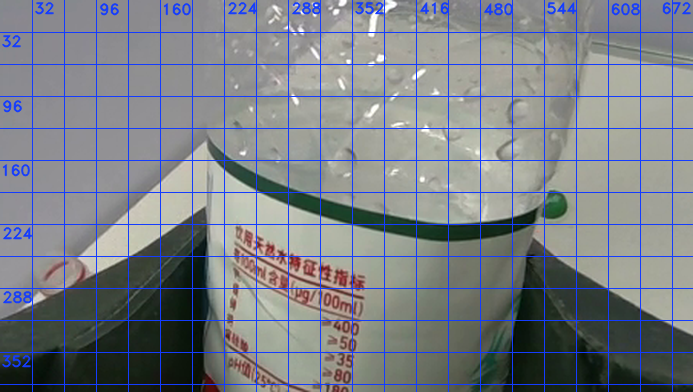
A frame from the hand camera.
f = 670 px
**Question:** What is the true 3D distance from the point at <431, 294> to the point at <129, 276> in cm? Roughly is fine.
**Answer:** 5

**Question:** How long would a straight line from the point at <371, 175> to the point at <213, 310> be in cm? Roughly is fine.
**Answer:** 3

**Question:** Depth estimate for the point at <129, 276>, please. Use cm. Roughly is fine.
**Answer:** 10

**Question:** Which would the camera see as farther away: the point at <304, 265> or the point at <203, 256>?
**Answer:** point at <203, 256>

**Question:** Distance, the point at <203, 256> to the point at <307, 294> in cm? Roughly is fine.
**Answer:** 4

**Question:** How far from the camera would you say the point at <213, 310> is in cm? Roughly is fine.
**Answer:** 10

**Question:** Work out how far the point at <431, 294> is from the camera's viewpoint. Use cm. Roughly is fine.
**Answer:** 8

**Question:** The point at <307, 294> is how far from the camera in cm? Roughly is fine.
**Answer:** 8

